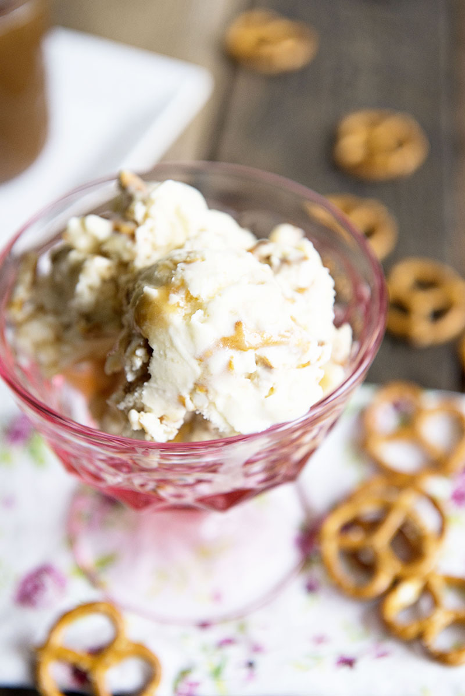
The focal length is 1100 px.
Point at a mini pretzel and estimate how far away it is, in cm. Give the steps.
Position in the image: (379, 537)
Edges: (328, 573), (432, 498)
Span in the image = √((432 - 328)² + (573 - 498)²) = 128 px
Physical span ≈ 3.7 cm
Distance = focal length × physical span / span in the image = 1100 × 3.7 / 128 = 31.8 cm
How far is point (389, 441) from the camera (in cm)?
34.3
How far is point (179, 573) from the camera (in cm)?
32.5
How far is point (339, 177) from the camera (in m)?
0.452
